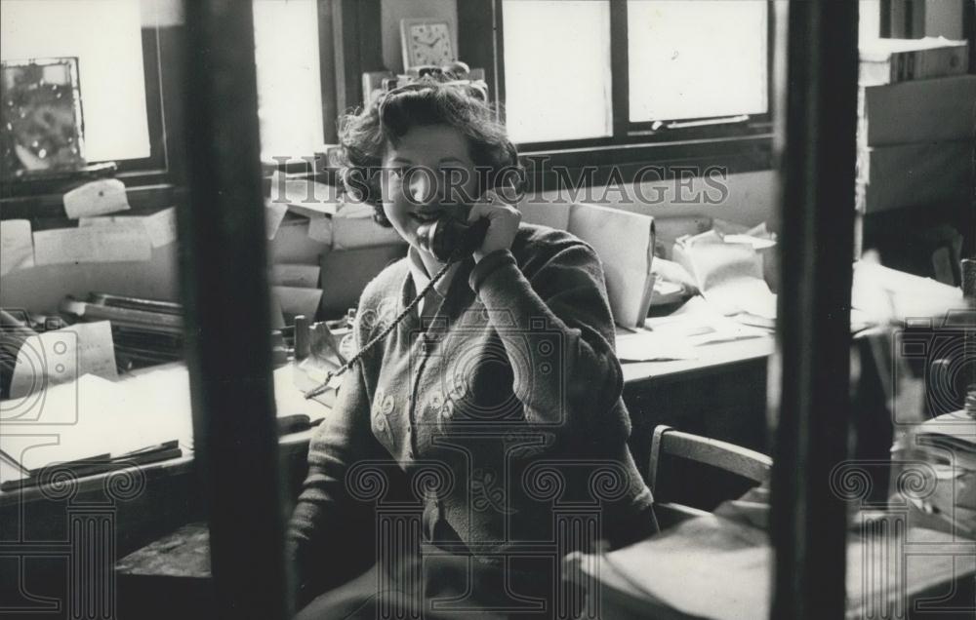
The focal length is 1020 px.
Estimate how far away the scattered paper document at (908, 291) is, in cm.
233.6
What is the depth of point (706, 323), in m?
2.389
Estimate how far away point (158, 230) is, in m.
2.312
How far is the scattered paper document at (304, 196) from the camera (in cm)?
249.6
